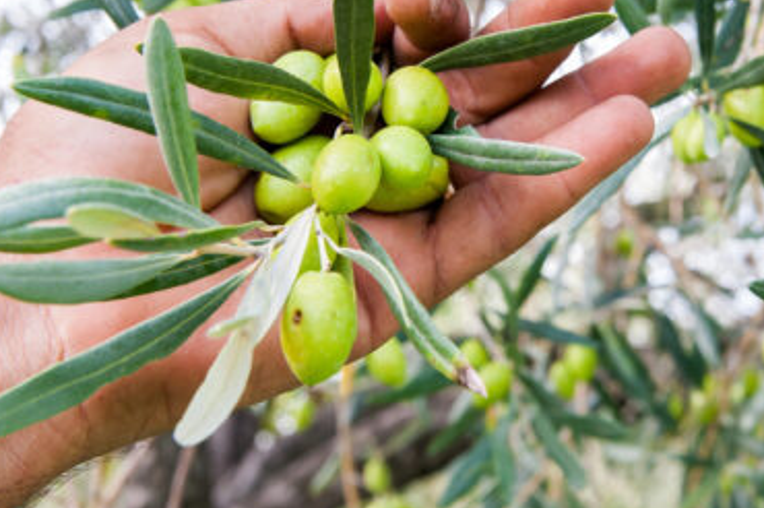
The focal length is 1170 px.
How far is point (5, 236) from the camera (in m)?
0.239
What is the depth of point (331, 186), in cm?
27.3
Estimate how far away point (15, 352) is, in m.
0.331
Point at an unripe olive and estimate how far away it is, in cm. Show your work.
Position in the image: (319, 325)
Edges: (308, 383), (327, 271)
Size in the image = sqrt((327 - 308)^2 + (383 - 271)^2) = 114 px
Actual size ≈ 2.5 cm
Distance = focal length * actual size / size in the image = 1170 * 2.5 / 114 = 25.7 cm
